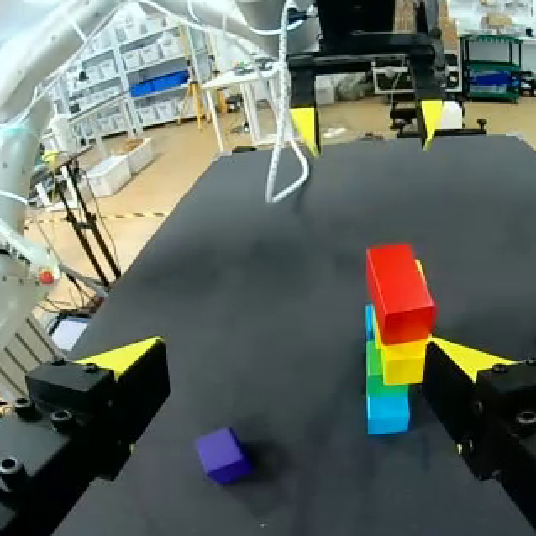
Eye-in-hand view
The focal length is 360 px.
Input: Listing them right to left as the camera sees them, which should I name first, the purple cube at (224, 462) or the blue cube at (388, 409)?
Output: the blue cube
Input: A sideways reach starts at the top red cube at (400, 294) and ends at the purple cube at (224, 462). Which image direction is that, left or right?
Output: left
